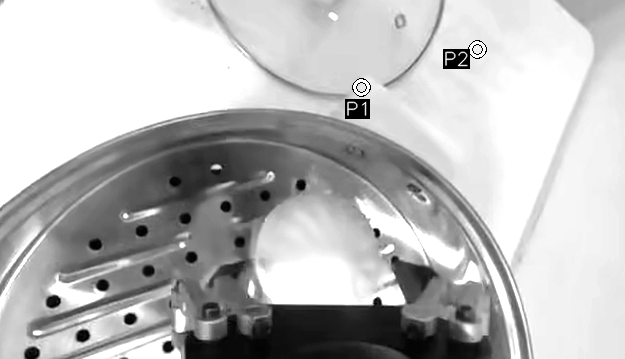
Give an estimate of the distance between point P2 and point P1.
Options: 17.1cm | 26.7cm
17.1cm
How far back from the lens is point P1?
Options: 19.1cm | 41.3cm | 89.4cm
41.3cm
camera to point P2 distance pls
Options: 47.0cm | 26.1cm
47.0cm
